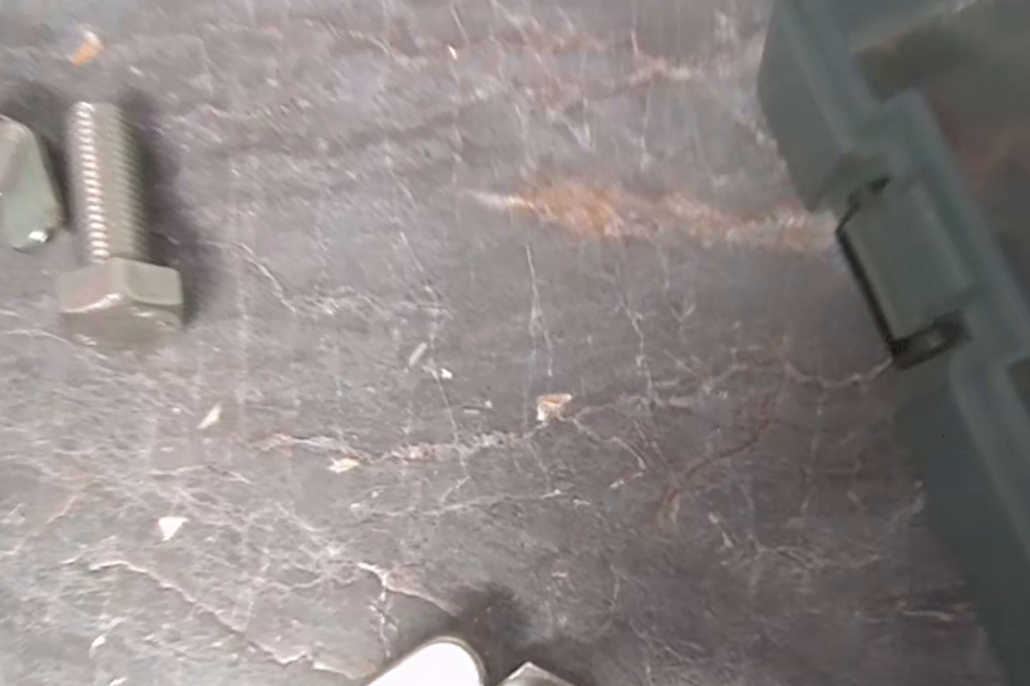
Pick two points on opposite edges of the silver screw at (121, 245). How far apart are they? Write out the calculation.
Actual span ≈ 5.2 cm
Opposite edges: (121, 108), (121, 344)
Span in pixels = 344 - 108 = 236 px
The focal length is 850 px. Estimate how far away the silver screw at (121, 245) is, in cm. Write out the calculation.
Distance = focal length * actual span / span in pixels = 850 * 5.2 / 236 = 18.7 cm
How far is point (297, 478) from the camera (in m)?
0.185
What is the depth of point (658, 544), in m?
0.170
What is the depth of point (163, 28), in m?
0.204
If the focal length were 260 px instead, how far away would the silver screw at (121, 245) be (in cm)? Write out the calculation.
Distance = focal length * actual span / span in pixels = 260 * 5.2 / 236 = 5.7 cm
